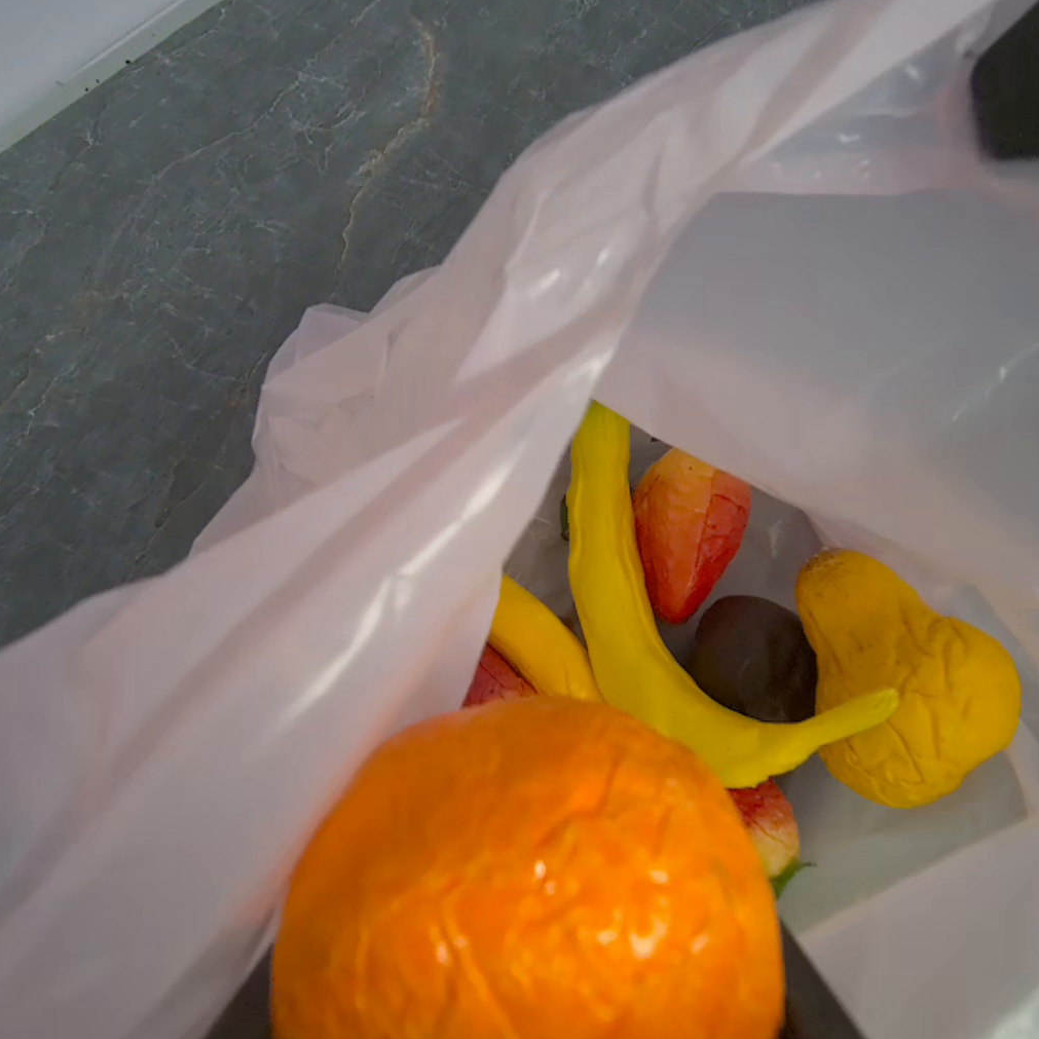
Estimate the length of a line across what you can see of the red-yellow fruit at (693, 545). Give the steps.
True size ≈ 4.4 cm
Opposite edges: (634, 518), (730, 563)
Size in the image = √((730 − 634)² + (563 − 518)²) = 106 px
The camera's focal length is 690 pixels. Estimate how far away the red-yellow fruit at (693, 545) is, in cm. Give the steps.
Distance = focal length × true size / size in the image = 690 × 4.4 / 106 = 28.6 cm
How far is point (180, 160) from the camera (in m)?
0.39
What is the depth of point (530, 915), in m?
0.06
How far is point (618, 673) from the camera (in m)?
0.27
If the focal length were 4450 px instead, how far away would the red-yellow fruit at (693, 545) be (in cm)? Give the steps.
Distance = focal length × true size / size in the image = 4450 × 4.4 / 106 = 184.7 cm
